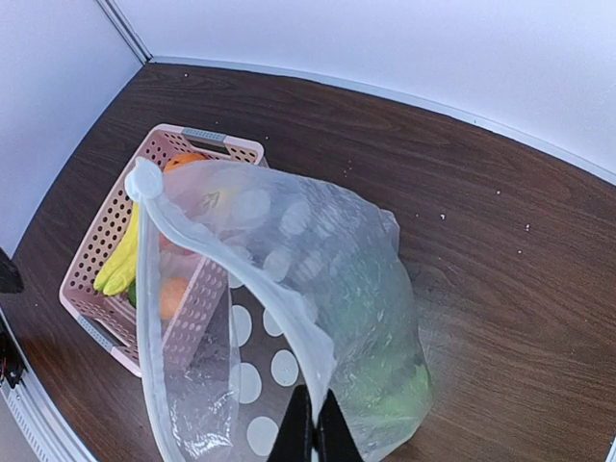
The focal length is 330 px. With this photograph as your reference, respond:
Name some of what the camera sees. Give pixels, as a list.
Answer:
- bag [289,260]

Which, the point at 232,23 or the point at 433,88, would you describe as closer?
the point at 433,88

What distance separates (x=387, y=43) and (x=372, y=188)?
213 millimetres

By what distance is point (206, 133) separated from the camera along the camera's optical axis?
0.399 metres

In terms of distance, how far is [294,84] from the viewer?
0.523m

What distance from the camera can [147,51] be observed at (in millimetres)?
701

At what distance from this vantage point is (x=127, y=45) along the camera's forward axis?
0.670 meters

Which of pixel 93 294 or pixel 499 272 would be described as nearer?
pixel 499 272

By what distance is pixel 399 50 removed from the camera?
40.6 centimetres

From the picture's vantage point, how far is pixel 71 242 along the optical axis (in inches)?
19.55

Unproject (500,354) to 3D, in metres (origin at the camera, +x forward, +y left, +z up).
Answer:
(0.297, -0.205, -0.137)

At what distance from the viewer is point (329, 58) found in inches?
19.02

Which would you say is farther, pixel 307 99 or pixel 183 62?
pixel 183 62

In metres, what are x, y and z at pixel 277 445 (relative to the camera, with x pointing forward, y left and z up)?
(0.064, 0.008, -0.050)

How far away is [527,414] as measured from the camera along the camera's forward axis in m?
0.262

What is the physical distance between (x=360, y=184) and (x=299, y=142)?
0.116 meters

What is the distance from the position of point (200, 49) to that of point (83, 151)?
13.82 inches

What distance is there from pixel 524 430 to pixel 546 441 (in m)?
0.035
